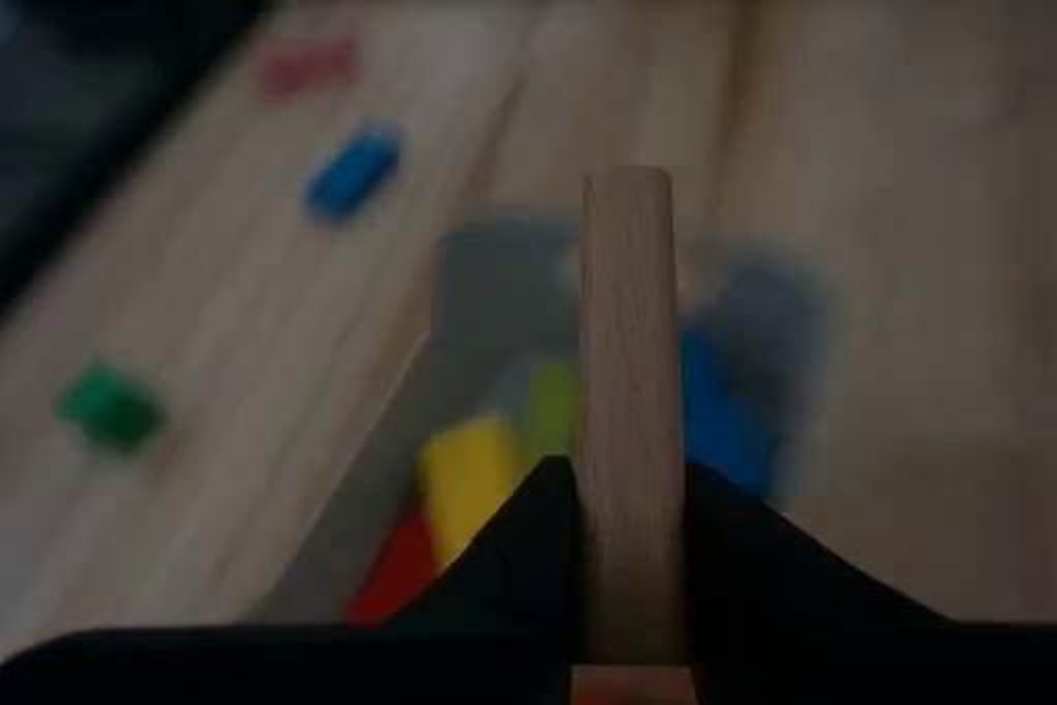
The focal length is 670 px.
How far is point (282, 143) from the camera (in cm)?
44.8
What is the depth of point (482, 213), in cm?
36.9
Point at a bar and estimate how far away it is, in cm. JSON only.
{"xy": [625, 393], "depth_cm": 9.5}
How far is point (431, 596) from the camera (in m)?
0.064
